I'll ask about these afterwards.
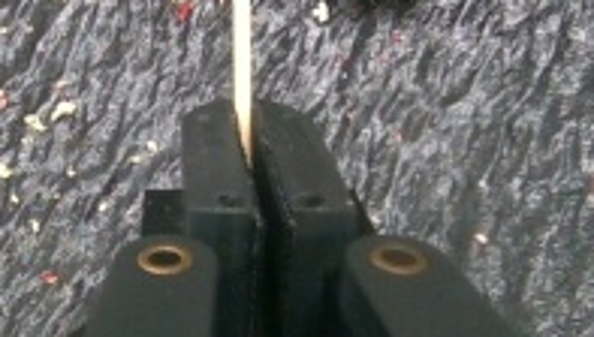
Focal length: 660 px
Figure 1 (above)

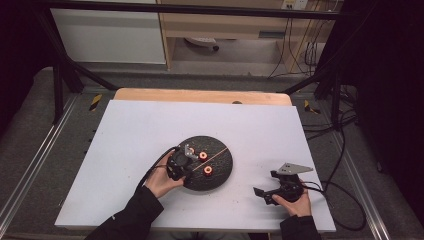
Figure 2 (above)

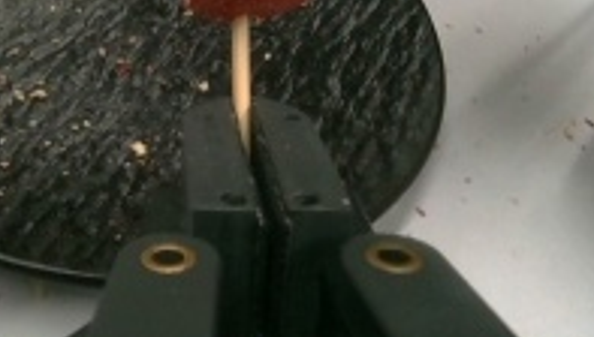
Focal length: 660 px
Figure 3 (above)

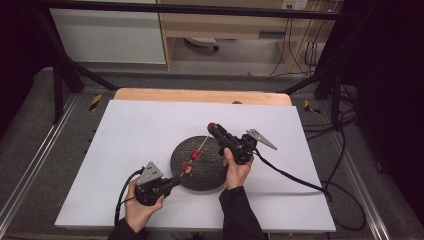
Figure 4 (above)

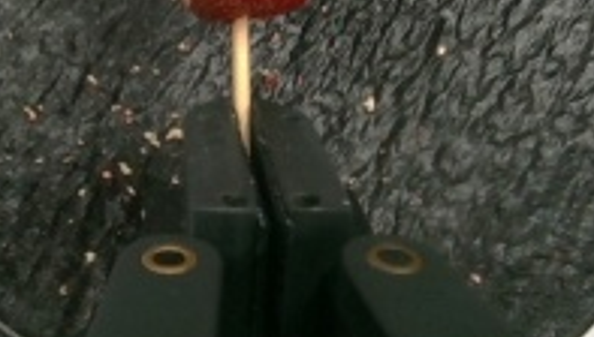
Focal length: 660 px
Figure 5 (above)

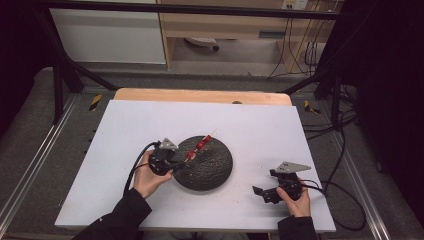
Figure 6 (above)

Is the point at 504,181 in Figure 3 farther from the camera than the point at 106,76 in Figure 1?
Yes.
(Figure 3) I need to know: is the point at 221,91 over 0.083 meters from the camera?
Yes.
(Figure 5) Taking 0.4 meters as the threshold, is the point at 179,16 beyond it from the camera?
No.
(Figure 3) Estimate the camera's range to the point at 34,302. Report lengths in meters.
0.157 meters.
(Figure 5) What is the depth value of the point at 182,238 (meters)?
0.076 meters.
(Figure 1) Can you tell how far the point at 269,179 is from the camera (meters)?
0.085 meters.
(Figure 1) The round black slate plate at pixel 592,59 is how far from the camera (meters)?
0.124 meters.
